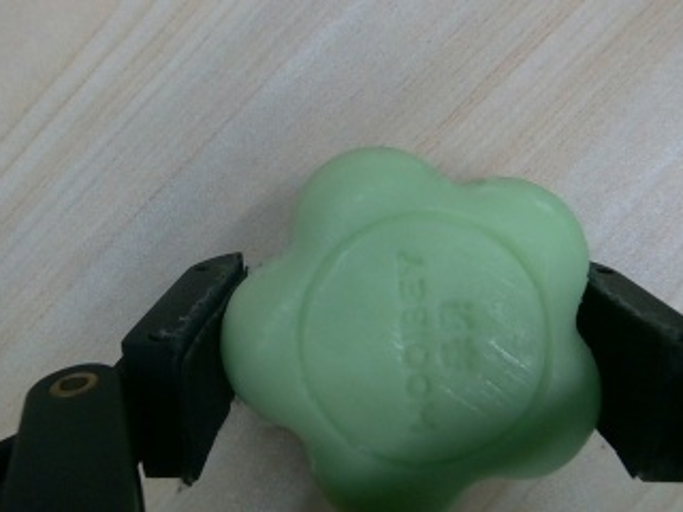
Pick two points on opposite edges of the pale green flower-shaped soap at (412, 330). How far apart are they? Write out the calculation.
Physical span: about 5.5 cm
Endpoints: (225, 330), (575, 330)
Apparent span = 575 - 225 = 350 px
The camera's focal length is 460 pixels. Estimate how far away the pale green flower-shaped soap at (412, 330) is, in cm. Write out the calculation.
Depth = focal length * physical span / apparent span = 460 * 5.5 / 350 = 7.2 cm
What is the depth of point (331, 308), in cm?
6.8
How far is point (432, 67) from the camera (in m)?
0.108
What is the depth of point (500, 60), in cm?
10.8
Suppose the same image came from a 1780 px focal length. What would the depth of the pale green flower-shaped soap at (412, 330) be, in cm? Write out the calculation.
Depth = focal length * physical span / apparent span = 1780 * 5.5 / 350 = 28.0 cm
